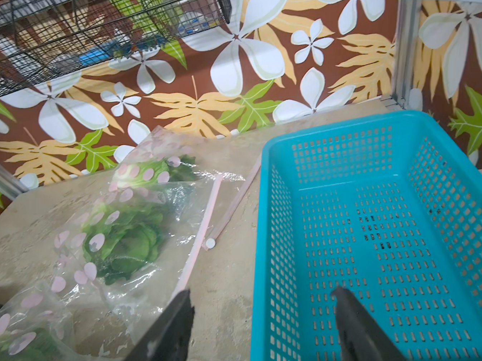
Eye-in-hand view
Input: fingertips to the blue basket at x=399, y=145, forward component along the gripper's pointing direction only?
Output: Roughly 31.2cm
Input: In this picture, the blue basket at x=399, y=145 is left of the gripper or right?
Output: Right
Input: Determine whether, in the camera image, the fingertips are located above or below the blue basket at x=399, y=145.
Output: Below
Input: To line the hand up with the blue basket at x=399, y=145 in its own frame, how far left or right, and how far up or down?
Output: 22.6cm right and 6.3cm down
